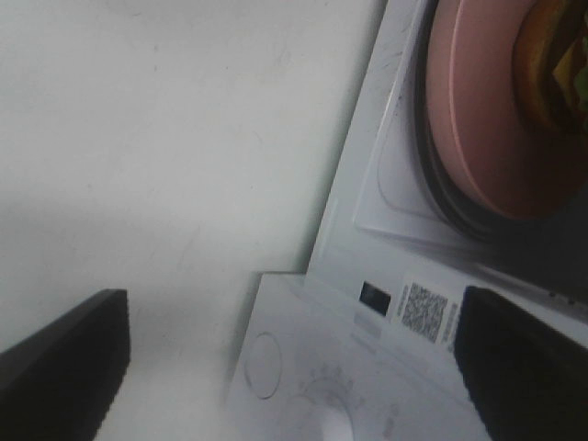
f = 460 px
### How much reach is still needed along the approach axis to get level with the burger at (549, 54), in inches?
7.6 in

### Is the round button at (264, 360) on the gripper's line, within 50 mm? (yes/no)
No

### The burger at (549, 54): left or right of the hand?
Right

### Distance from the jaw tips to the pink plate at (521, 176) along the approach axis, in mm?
197 mm

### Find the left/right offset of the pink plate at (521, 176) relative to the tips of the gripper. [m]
Right 0.159 m

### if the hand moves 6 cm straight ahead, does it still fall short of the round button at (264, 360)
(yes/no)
Yes

